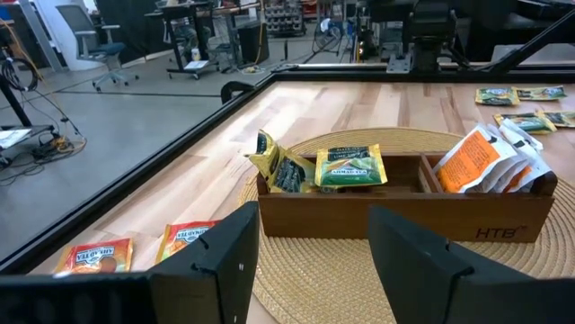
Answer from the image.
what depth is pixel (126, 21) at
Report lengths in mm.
3979 millimetres or so.

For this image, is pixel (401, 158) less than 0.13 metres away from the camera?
No.

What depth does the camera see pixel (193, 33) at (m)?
I'd estimate 4.04 metres.

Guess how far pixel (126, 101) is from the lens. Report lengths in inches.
Somewhere near 138 inches.

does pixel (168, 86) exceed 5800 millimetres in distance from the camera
No.

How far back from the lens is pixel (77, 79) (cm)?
I'd say 448 centimetres.

